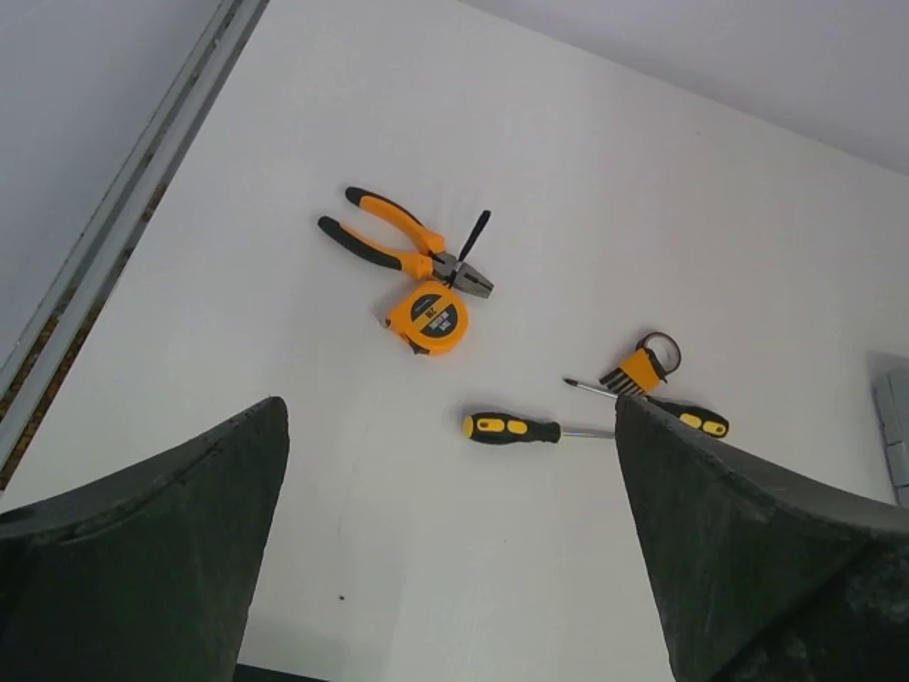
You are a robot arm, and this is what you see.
1. Forward gap along the approach axis between gripper tips and the tape measure seen at column 431, row 320, in inches?
9.1
2. You're trying to reach the orange-handled pliers seen at column 431, row 262. Move left or right?
left
3. How far the fingers are from the yellow-and-black screwdriver seen at column 485, row 426, in inches?
11.6
4. For the tape measure seen at column 431, row 320, what's the left/right correction for the gripper, in inches? Count right as positive.
-0.8
5. Along the gripper's forward direction, how far do the fingertips have left to the orange-handled pliers seen at column 431, row 262, in inches?
11.3
